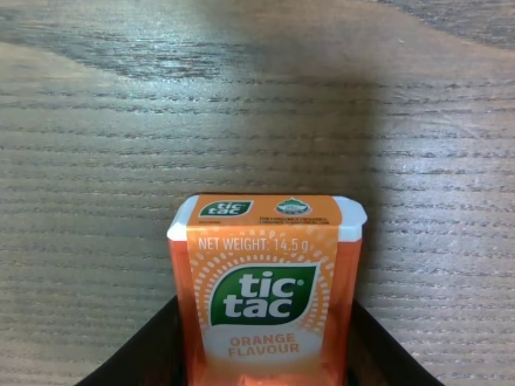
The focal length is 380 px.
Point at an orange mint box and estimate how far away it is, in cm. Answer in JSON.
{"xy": [263, 248], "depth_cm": 7.3}
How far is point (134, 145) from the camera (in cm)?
8.5
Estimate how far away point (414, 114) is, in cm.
8.1
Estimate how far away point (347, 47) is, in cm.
7.7
